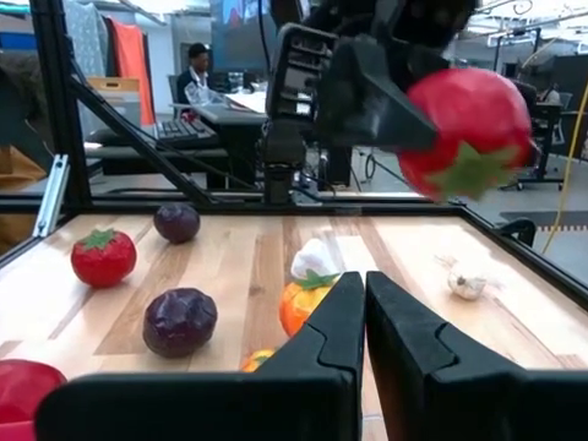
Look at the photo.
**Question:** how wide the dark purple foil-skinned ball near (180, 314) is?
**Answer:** That'd be about 6.4 centimetres.

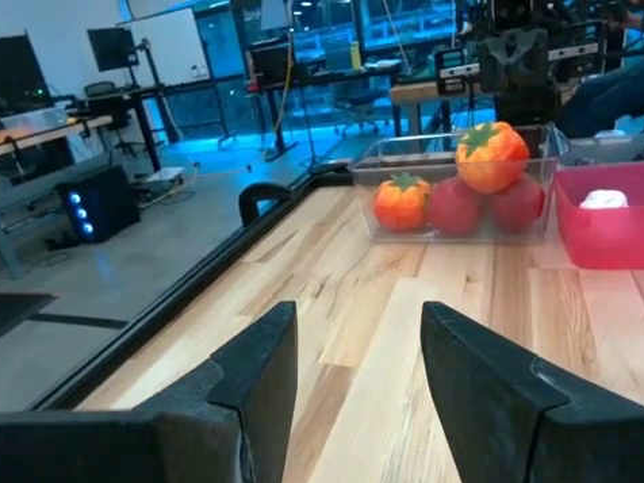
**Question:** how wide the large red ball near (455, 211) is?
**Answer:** That'd be about 5.8 centimetres.

